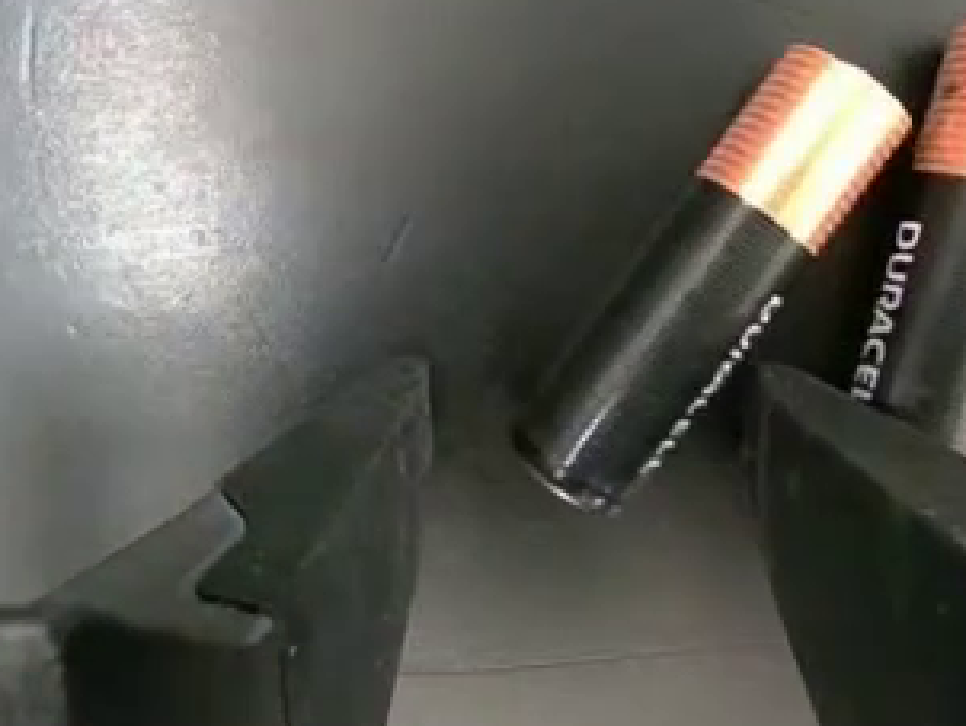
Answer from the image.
Input: need width of the dark battery seen at (807, 145)
Output: 0.6 inches
Input: What would the dark battery seen at (807, 145) measure tip to tip?
Output: 2.0 inches
